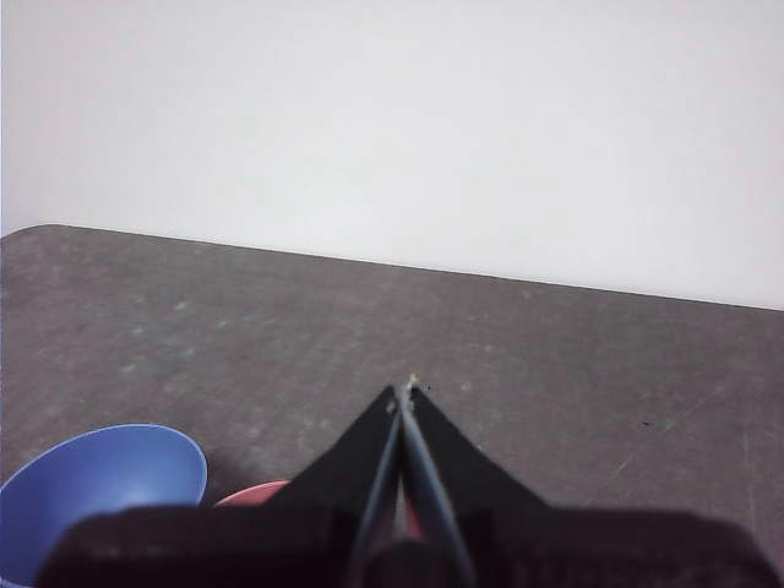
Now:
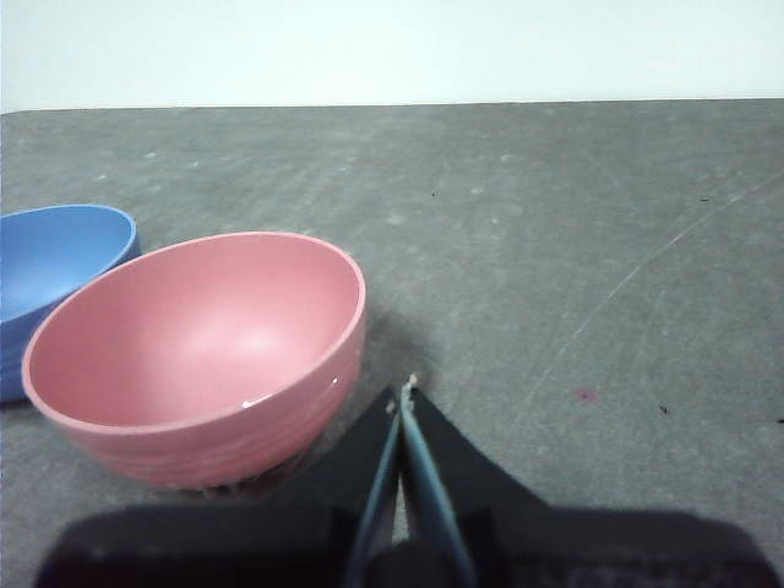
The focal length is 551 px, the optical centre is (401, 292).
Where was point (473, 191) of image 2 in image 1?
[462, 388]
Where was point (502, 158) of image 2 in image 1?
[487, 349]
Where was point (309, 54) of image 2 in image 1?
[324, 216]
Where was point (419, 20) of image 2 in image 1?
[422, 204]
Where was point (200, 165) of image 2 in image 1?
[226, 326]
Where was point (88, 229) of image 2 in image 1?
[159, 444]
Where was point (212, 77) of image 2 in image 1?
[235, 222]
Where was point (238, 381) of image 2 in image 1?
out of view
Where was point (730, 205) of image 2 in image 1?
[665, 432]
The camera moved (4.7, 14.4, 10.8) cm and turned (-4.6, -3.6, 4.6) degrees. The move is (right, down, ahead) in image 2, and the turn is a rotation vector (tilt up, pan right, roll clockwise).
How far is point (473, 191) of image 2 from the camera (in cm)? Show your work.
Match in image 1: (462, 388)
Lens distortion: small
Corrected for the turn = (462, 388) rotated by (4.6, 3.6, -4.6) degrees = (502, 337)
Parallax in y = 337 - 191 = 146 px
Pixels from centre = 337 - 292 = 45 px
Depth = (focal length * move down - pixels from centre * move ahead) / parallax = (551 * 14.4 - 45 * 10.8) / 146 = (7934.4 - 486) / 146 = 7448.4 / 146 = 51.0 cm
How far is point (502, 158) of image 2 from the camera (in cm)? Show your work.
Match in image 1: (487, 349)
Lens distortion: small
Corrected for the turn = (487, 349) rotated by (4.6, 3.6, -4.6) degrees = (525, 296)
Parallax in y = 296 - 158 = 138 px
Pixels from centre = 296 - 292 = 4 px
Depth = (focal length * move down - pixels from centre * move ahead) / parallax = (551 * 14.4 - 4 * 10.8) / 138 = (7934.4 - 43.2) / 138 = 7891.2 / 138 = 57.2 cm
